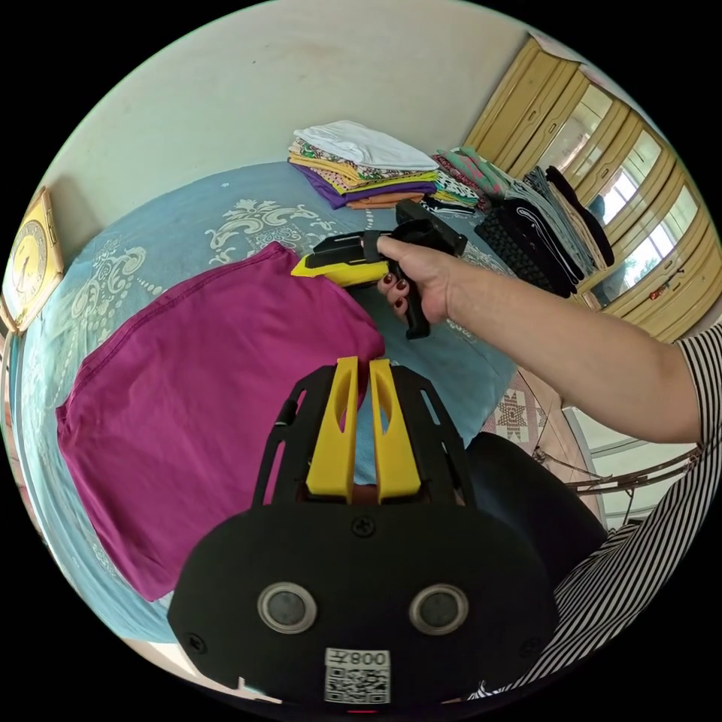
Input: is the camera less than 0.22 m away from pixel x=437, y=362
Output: No
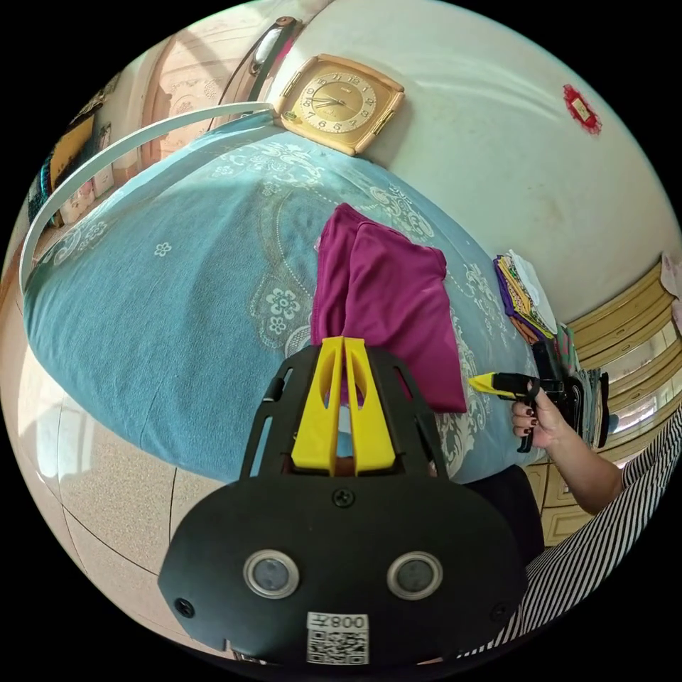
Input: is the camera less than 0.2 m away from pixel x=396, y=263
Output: No
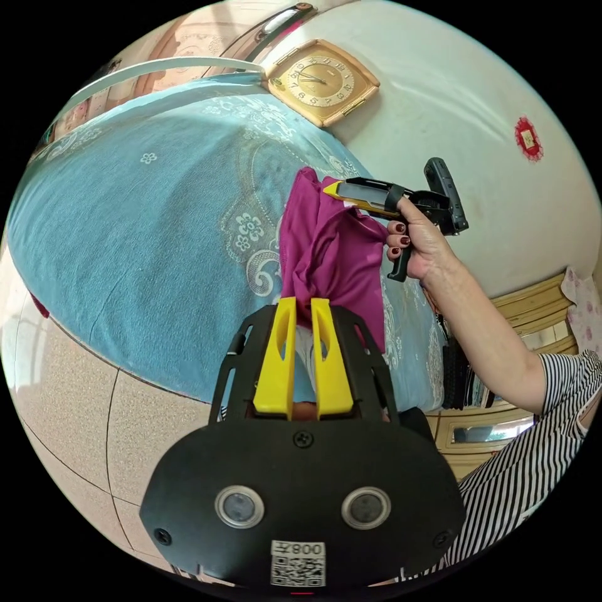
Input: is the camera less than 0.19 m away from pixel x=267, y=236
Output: No
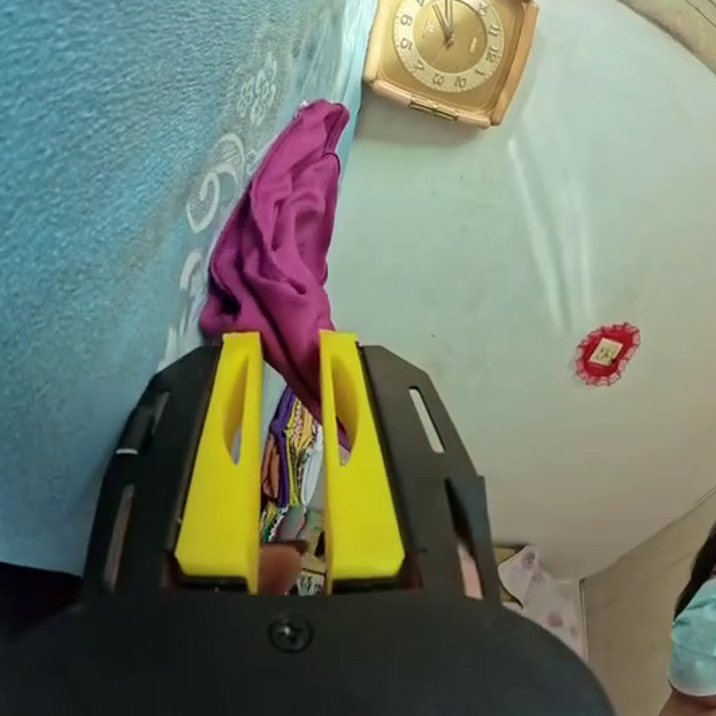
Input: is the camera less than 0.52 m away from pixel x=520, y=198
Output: No
